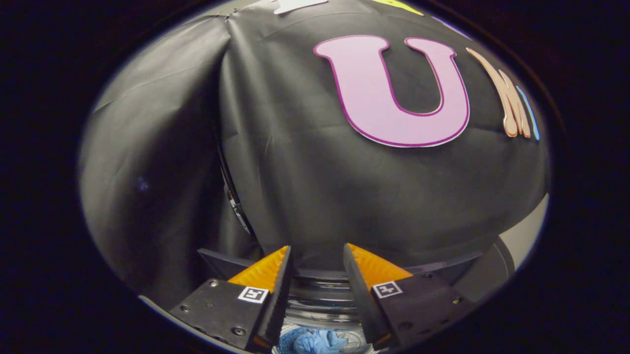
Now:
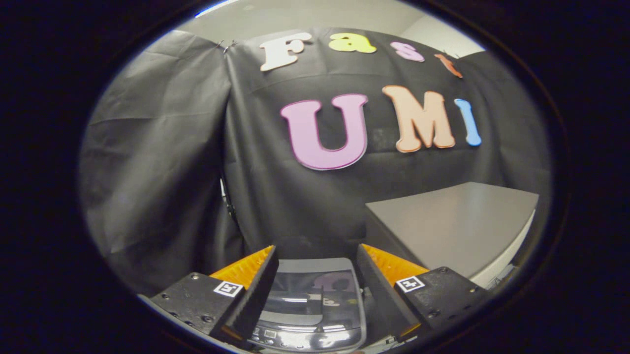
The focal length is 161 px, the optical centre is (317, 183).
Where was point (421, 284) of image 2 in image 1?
on the gripper
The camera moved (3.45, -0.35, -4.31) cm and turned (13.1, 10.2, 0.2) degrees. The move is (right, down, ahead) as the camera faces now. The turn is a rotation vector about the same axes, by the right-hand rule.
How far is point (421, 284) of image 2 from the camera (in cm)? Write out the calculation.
In image 1: it moves with the camera, so can't triangulate
Depth by eye ≈ 5.4 cm
